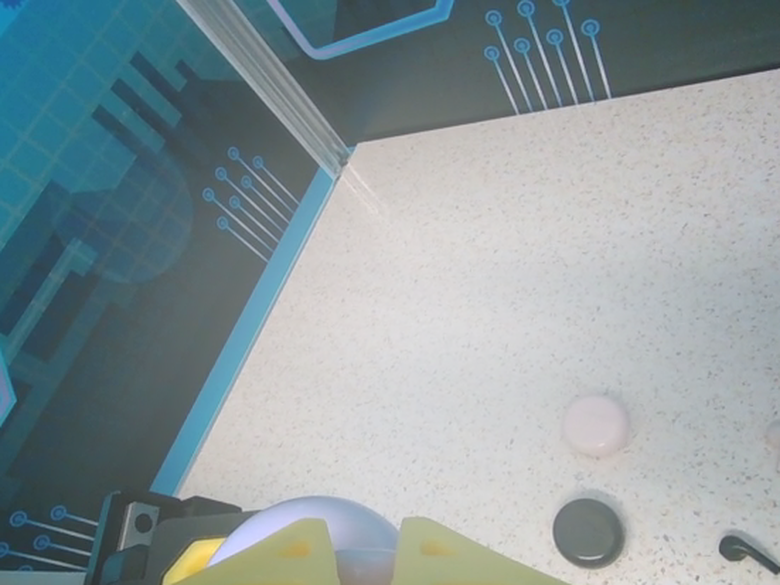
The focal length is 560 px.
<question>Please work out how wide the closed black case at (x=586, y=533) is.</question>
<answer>Approximately 4.8 cm.</answer>
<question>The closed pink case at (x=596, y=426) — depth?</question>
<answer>Approximately 42.3 cm.</answer>
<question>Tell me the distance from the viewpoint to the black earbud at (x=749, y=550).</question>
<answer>Approximately 34.1 cm.</answer>
